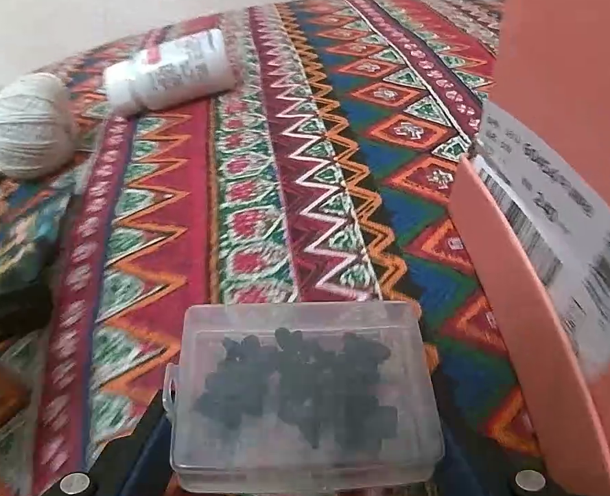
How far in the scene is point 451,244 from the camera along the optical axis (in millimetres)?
158

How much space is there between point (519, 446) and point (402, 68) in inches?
9.36

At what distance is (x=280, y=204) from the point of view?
0.179m

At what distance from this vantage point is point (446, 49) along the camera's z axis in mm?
285

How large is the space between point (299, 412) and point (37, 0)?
1.910 ft

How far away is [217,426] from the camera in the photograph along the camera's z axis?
0.075 metres

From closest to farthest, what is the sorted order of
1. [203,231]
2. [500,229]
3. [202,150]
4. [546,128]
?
[546,128], [500,229], [203,231], [202,150]

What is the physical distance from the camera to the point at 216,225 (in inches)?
6.86

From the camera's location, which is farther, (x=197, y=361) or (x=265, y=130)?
(x=265, y=130)

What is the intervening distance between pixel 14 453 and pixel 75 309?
0.064m

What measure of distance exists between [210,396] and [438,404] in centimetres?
4.7

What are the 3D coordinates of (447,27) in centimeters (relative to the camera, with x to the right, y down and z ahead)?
(12.4, -19.7, 32.0)

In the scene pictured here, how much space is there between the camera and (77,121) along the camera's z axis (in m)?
0.260

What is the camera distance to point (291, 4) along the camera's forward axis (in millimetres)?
384

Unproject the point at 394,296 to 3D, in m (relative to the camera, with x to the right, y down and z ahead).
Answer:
(0.031, 0.017, 0.144)

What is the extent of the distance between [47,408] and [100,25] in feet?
1.634

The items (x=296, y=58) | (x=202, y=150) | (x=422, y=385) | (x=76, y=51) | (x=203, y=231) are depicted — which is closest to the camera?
(x=422, y=385)

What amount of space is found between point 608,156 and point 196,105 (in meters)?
0.227

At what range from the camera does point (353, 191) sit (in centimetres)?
18.2

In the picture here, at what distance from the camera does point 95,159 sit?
222mm

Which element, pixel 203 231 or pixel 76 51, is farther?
pixel 76 51

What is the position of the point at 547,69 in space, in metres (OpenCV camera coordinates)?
(0.072, -0.056, 0.103)

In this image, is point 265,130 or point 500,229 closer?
point 500,229
